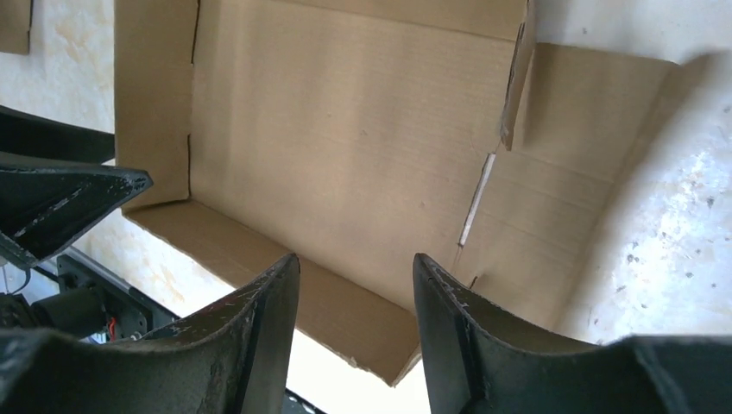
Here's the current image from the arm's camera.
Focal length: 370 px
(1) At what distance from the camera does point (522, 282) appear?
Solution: 0.220 meters.
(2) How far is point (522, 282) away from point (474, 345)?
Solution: They're about 0.166 meters apart.
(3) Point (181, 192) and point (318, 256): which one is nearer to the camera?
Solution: Point (318, 256) is the nearer one.
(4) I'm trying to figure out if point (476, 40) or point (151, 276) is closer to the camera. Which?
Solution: Point (476, 40) is closest.
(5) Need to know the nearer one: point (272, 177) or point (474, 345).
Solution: I'd say point (474, 345).
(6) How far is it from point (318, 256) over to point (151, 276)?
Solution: Roughly 0.243 meters in a straight line.
